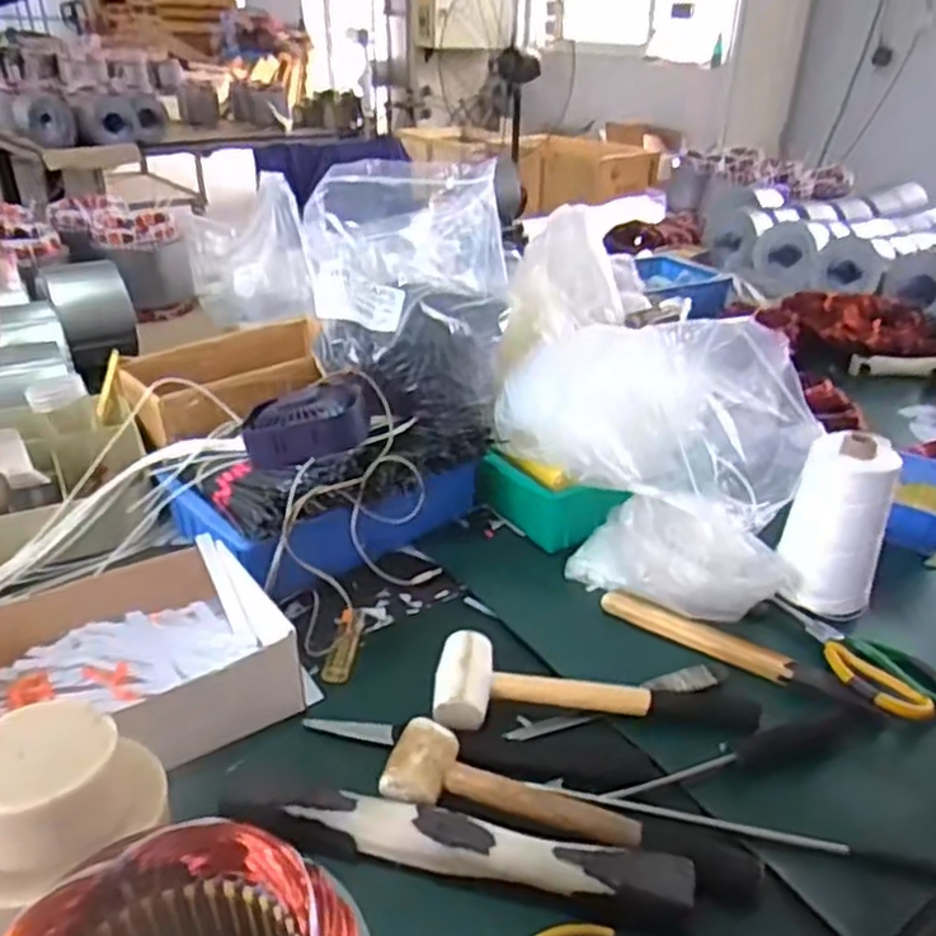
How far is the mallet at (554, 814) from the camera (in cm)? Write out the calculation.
Endpoints: (391, 752), (762, 868)
Physical size ≈ 26.8 cm
Apparent size = sqrt((762 - 391)^2 + (868 - 752)^2) = 389 px
Focal length ≈ 810 px
Depth = focal length * physical size / apparent size = 810 * 26.8 / 389 = 55.8 cm
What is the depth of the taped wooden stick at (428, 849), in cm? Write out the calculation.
Endpoints: (224, 802), (694, 897)
Physical size ≈ 31.6 cm
Apparent size = sqrt((694 - 224)^2 + (897 - 802)^2) = 480 px
Depth = focal length * physical size / apparent size = 810 * 31.6 / 480 = 53.3 cm
